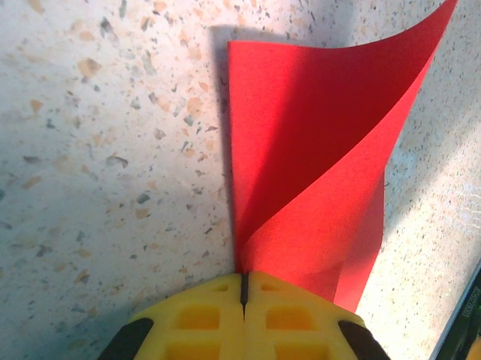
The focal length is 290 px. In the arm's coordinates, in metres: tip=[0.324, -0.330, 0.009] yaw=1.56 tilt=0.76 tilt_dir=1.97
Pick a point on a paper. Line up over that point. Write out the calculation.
Paper: at (301, 150)
Spot straight below the gripper: (240, 284)
Offset right in the image ≈ 0.020 m
Offset up in the image ≈ 0.042 m
Image right, in the arm's axes = (cos(yaw), sin(yaw)) = (cos(1.56), sin(1.56)) = (0.011, 1.000)
Image up, in the arm's axes = (-sin(yaw), cos(yaw)) = (-1.000, 0.011)
Move = offset right × image right + offset up × image up = 0.020 × (0.011, 1.000) + 0.042 × (-1.000, 0.011) = (-0.042, 0.020) m
Goal = tip + move = (0.324, -0.330) + (-0.042, 0.020) = (0.282, -0.310) m
Length of the move = √((-0.042)² + 0.020²) = 0.047 m
Already lined up (within 0.02 m)? 0.047 ≥ 0.02, so no
